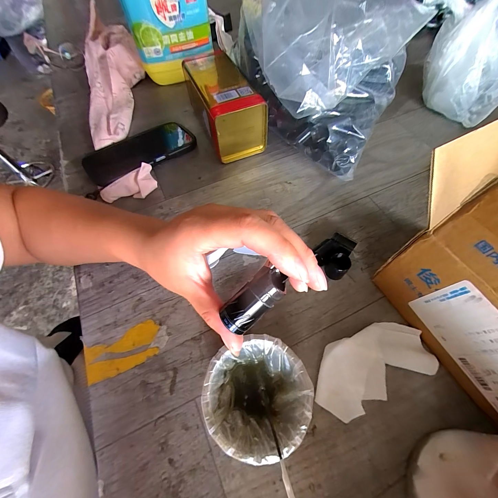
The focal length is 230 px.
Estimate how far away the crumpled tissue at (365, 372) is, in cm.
22.7
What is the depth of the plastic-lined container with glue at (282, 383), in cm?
20.5
